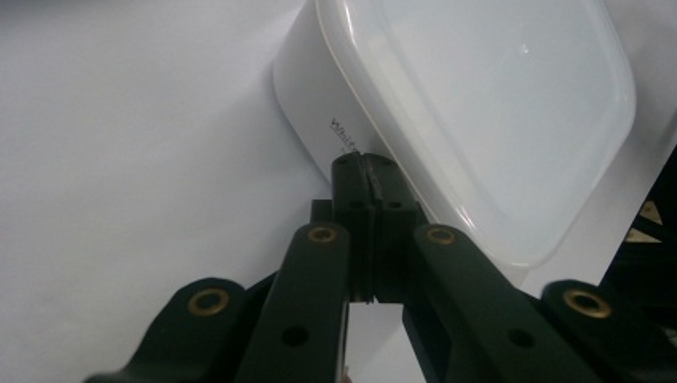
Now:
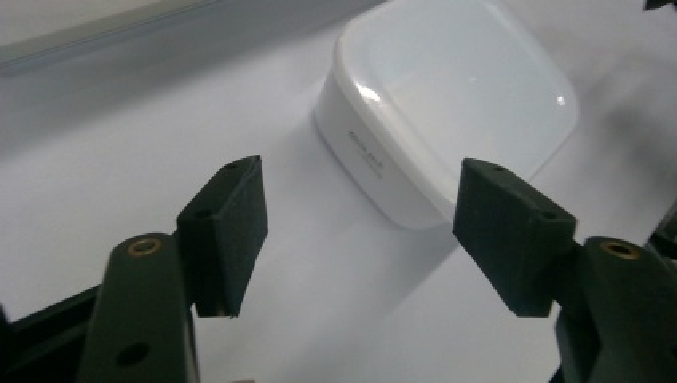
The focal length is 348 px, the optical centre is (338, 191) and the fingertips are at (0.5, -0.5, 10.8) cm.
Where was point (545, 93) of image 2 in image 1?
[602, 85]
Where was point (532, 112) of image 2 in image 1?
[588, 113]
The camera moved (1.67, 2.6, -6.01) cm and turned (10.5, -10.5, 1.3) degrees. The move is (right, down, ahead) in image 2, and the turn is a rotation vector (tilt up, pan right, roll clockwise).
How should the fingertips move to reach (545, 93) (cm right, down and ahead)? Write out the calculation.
Match in image 1: (602, 85)
Lens distortion: small
Without the rotation = (602, 85) rotated by (-10.5, 10.5, -1.3) degrees = (702, 132)
Parallax in x = 702 - 545 = 157 px
Pixels from centre = 702 - 338 = 364 px
Depth = (focal length * move right - pixels from centre * move ahead) / parallax = (348 * 1.67 - 364 * (-6.01)) / 157 = (581.16 - (-2187.64)) / 157 = 2768.8 / 157 = 17.6 cm
Right of the camera = (x - centre x) * depth / focal length = (545 - 338) * 17.6 / 348 = 10.5 cm
Down from the camera = (y - centre y) * depth / focal length = (93 - 191) * 17.6 / 348 = -5.0 cm
Offset = (right, down, depth) - fingertips = (10.5, -5.0, 17.6) - (0.5, -0.5, 10.8) = (10.0, -4.5, 6.8) cm
Would closing now pinch that exact spot? no
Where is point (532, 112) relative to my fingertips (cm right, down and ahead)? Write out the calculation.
Match in image 1: (588, 113)
Lens distortion: small
Without the rotation = (588, 113) rotated by (-10.5, 10.5, -1.3) degrees = (690, 164)
Parallax in x = 690 - 532 = 158 px
Pixels from centre = 690 - 338 = 352 px
Depth = (focal length * move right - pixels from centre * move ahead) / parallax = (348 * 1.67 - 352 * (-6.01)) / 158 = (581.16 - (-2115.52)) / 158 = 2696.68 / 158 = 17.1 cm
Right of the camera = (x - centre x) * depth / focal length = (532 - 338) * 17.1 / 348 = 9.5 cm
Down from the camera = (y - centre y) * depth / focal length = (112 - 191) * 17.1 / 348 = -3.9 cm
Offset = (right, down, depth) - fingertips = (9.5, -3.9, 17.1) - (0.5, -0.5, 10.8) = (9.0, -3.4, 6.3) cm
Would closing now pinch that exact spot? no
